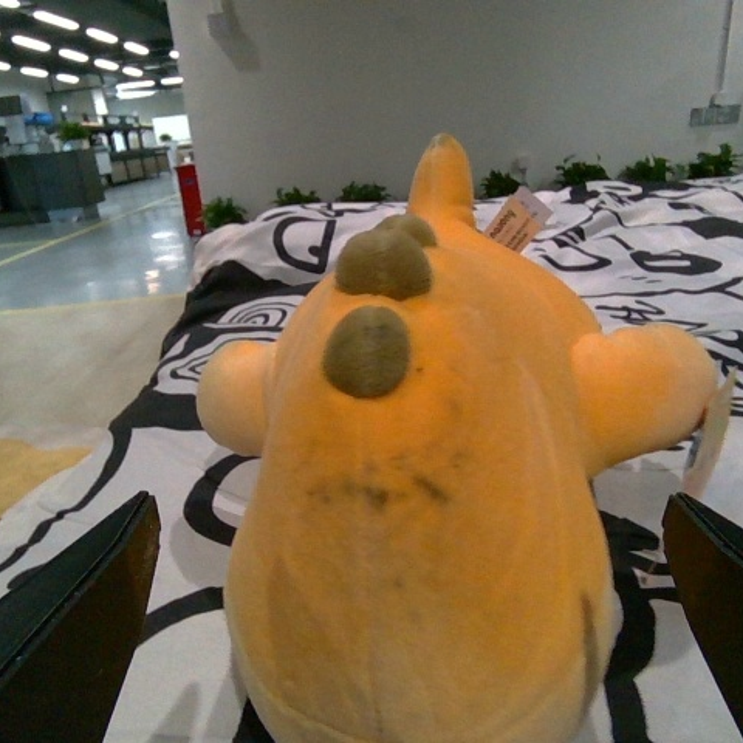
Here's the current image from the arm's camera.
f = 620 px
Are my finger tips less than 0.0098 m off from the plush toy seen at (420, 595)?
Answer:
No.
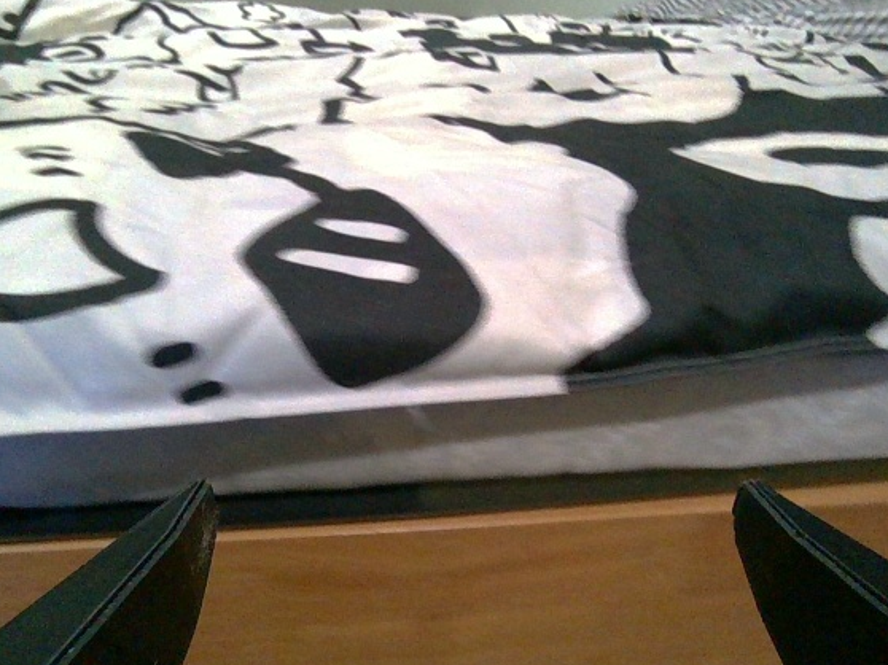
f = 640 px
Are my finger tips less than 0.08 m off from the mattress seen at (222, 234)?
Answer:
No.
